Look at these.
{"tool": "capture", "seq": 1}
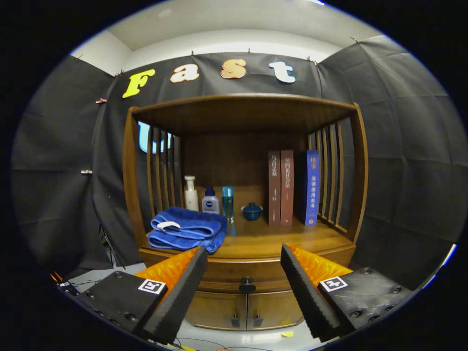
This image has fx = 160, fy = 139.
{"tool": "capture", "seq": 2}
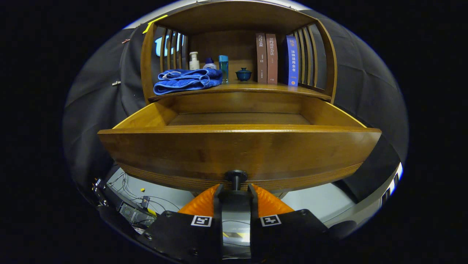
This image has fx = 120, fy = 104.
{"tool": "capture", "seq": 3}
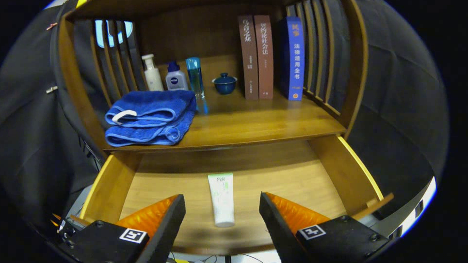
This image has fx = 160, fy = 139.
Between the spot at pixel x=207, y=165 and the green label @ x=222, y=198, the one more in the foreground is the green label @ x=222, y=198.
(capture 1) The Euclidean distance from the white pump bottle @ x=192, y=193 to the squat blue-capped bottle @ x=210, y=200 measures 7.1 centimeters.
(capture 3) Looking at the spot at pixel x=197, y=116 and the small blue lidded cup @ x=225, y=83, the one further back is the small blue lidded cup @ x=225, y=83.
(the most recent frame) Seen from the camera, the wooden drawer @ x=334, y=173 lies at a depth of 28.8 centimeters.
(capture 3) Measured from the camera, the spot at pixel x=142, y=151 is 26.4 centimeters away.
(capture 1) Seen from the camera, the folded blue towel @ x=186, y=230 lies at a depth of 34.2 centimeters.
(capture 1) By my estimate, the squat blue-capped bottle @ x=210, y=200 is 53.9 centimeters from the camera.
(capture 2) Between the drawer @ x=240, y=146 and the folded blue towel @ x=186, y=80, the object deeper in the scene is the folded blue towel.
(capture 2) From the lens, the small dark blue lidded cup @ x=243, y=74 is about 42.2 centimeters away.
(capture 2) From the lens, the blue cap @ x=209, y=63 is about 40.5 centimeters away.
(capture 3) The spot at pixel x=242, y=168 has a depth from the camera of 35.8 centimeters.
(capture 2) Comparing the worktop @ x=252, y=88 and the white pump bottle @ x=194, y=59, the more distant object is the white pump bottle.
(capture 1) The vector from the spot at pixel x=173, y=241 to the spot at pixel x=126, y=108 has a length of 126.1 centimeters.
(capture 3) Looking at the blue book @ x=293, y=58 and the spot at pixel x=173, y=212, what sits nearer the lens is the spot at pixel x=173, y=212.
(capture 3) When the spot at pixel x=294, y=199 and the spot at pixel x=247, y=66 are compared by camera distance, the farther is the spot at pixel x=247, y=66.
